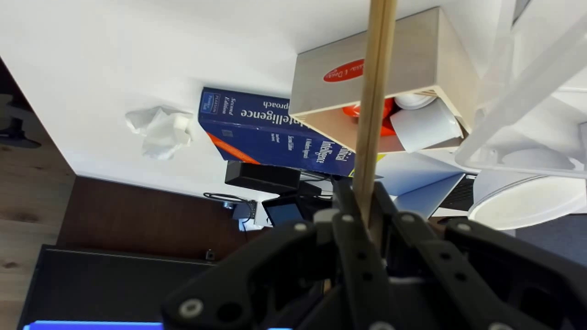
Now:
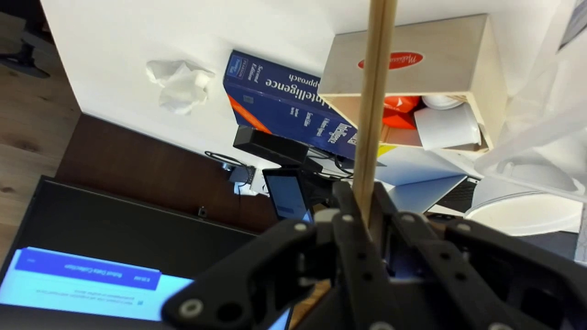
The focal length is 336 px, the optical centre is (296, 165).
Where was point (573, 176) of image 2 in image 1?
[568, 154]
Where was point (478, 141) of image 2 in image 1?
[459, 134]
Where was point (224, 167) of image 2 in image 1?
[226, 205]
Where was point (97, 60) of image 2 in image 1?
[78, 121]
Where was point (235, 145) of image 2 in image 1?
[226, 181]
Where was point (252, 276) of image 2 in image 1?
on the gripper
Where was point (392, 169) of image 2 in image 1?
[391, 179]
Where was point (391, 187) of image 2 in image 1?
[394, 197]
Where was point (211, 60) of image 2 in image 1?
[185, 101]
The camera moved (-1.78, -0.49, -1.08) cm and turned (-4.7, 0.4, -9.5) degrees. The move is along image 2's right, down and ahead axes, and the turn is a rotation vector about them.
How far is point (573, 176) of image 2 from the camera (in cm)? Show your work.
Match in image 1: (568, 154)
Lens distortion: small
With the camera's turn undone = (568, 154) rotated by (4.7, -0.4, 9.5) degrees = (565, 171)
Parallax in x = 565 - 573 = -8 px, too small to triangulate
Depth by eye ≈ 43.2 cm
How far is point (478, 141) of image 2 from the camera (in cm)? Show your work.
Match in image 1: (459, 134)
Lens distortion: small
With the camera's turn undone = (459, 134) rotated by (4.7, -0.4, 9.5) degrees = (463, 134)
Parallax in x = 463 - 478 = -15 px
Pixels from centre = 463 - 296 = 167 px
Depth = (focal length · move right - pixels from centre · move ahead) / parallax = (336 · (-1.78) - 167 · (-1.08)) / (-15) = (-598.08 - (-180.36)) / (-15) = -417.72 / (-15) = 27.8 cm
